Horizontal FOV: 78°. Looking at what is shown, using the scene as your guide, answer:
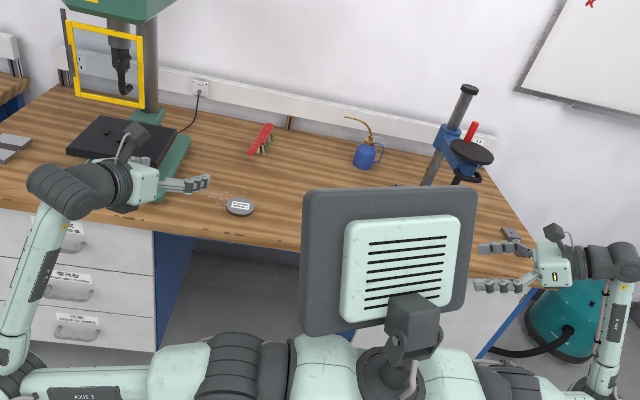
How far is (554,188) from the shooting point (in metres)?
1.88

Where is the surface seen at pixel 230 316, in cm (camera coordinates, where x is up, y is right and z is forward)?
(-53.1, -40.8, 178.8)

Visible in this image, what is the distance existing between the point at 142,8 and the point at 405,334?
808 millimetres

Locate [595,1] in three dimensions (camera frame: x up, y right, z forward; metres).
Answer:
(0.703, 0.975, 1.389)

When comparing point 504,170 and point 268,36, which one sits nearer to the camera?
point 268,36

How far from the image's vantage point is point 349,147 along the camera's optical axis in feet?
5.35

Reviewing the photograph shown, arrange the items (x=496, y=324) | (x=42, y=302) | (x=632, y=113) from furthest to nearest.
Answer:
(x=632, y=113)
(x=496, y=324)
(x=42, y=302)

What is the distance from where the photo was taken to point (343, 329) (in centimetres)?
50.4

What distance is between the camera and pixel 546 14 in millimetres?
1421

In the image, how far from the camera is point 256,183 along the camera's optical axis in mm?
1274

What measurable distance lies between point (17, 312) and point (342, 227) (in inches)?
17.76

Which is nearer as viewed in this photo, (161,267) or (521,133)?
(161,267)

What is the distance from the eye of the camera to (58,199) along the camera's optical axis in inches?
18.27

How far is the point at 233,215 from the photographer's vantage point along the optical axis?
1.12m

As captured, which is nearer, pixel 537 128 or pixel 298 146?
pixel 298 146

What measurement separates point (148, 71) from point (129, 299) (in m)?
0.70

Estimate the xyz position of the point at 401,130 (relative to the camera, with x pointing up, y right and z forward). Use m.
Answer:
(0.289, 0.339, 1.631)

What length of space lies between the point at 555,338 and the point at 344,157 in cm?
142.4

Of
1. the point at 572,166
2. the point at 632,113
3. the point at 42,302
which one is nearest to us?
the point at 42,302

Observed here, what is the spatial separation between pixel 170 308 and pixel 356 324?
4.107 feet

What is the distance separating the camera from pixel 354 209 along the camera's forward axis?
0.47 meters

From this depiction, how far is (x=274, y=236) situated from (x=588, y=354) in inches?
71.49

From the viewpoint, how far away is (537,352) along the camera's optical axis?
185.0cm
